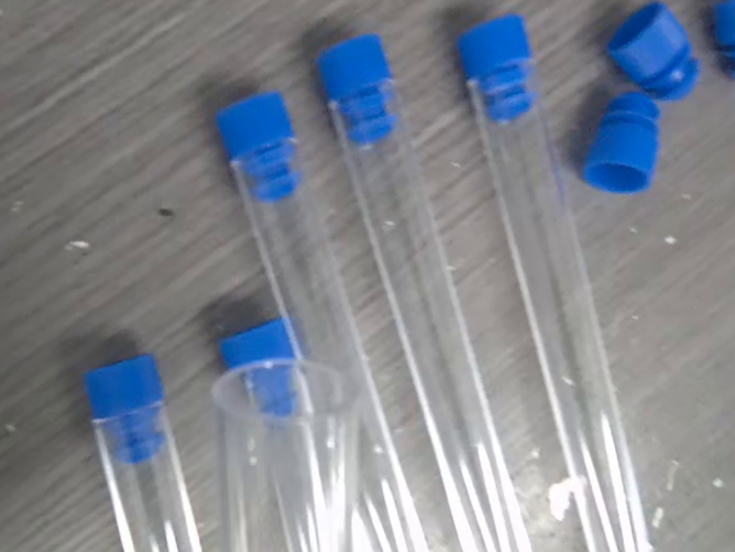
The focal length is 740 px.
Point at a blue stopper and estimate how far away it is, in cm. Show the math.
Pixel: (648, 44)
Endpoints: (625, 20), (692, 87)
Apparent span = √((692 − 625)² + (87 − 20)²) = 95 px
Real span ≈ 2.3 cm
Depth = focal length × real span / apparent span = 740 × 2.3 / 95 = 17.9 cm
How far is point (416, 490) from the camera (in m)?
0.179
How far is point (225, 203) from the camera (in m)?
0.170
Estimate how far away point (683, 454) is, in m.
0.194
